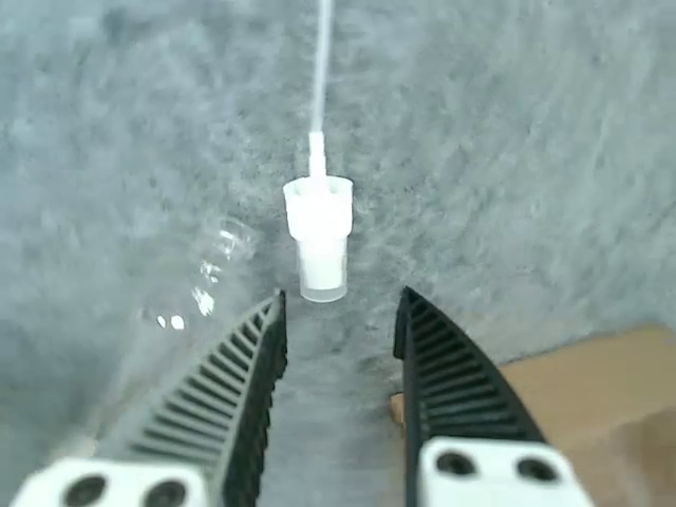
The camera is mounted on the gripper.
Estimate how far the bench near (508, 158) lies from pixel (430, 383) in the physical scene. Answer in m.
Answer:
0.129
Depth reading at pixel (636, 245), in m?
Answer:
0.231
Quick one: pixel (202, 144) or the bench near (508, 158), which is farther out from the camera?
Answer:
bench near (508, 158)
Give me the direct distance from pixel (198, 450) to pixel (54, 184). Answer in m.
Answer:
0.118
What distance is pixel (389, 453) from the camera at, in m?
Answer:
0.242
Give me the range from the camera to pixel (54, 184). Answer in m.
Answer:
0.159
